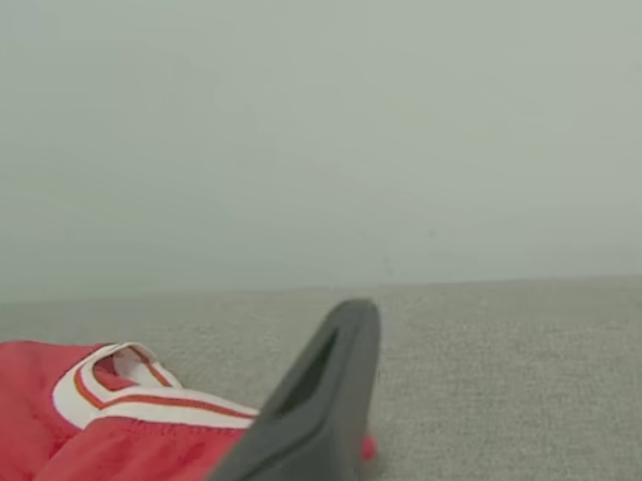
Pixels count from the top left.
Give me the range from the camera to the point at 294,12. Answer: About 58 centimeters.
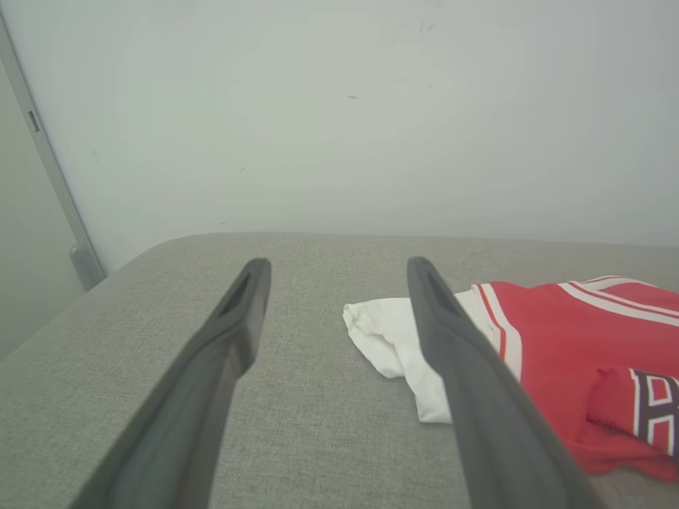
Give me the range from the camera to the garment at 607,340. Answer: About 23 centimeters.
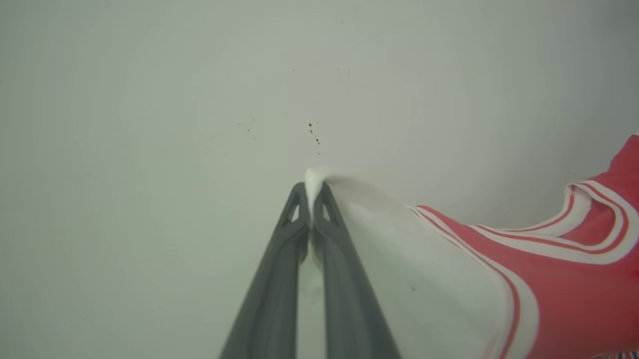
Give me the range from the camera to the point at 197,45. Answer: About 38 centimeters.
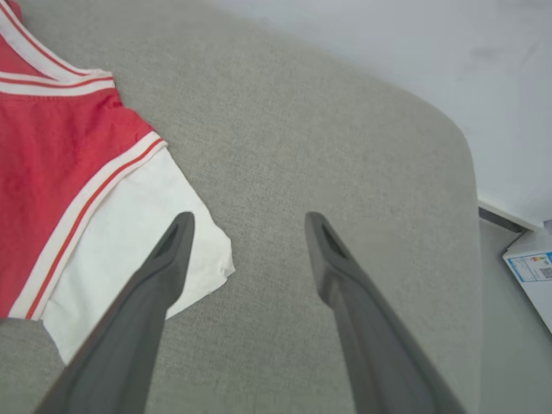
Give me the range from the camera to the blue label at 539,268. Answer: About 72 centimeters.
